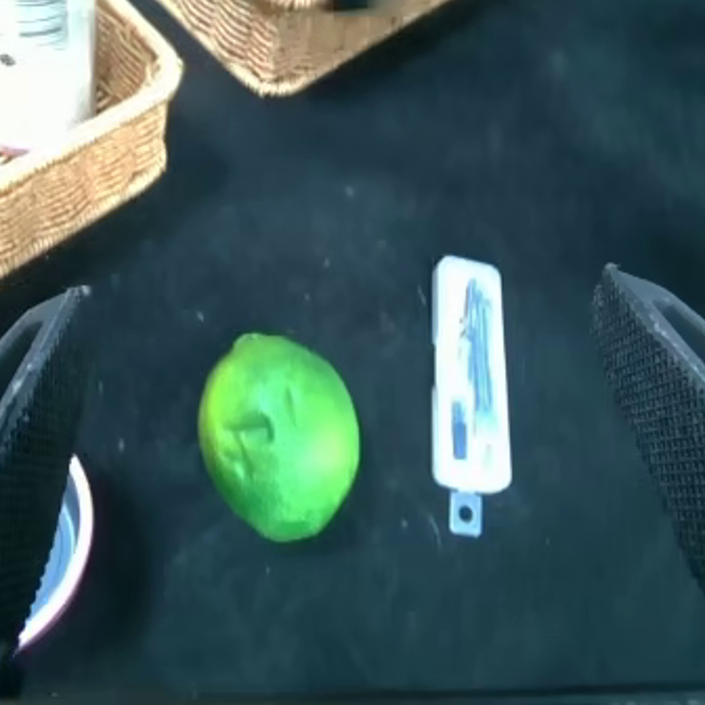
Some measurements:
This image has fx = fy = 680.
[INFO] the green fruit camera depth: 256mm.
[INFO] breadth of the green fruit: 71mm.
[INFO] the bottle depth (from camera): 263mm.
